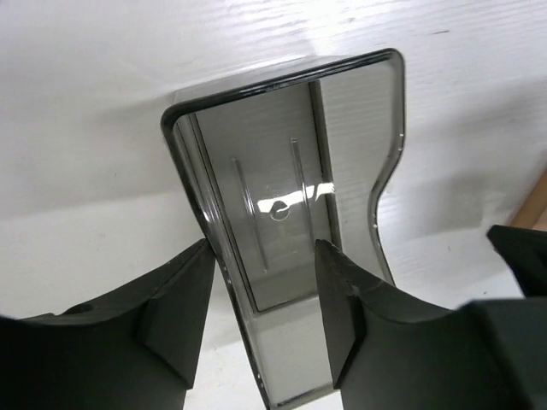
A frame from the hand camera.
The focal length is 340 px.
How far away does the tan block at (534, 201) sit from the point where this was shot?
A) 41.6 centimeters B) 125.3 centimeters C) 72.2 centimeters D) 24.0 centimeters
D)
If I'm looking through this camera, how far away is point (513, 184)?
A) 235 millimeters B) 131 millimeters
A)
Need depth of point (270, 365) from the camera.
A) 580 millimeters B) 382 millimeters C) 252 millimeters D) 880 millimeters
C)
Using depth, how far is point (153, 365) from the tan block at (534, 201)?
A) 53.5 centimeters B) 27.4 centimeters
B)
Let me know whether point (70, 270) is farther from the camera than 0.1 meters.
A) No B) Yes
B)
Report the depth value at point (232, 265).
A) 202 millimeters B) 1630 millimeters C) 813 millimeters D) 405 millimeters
A)
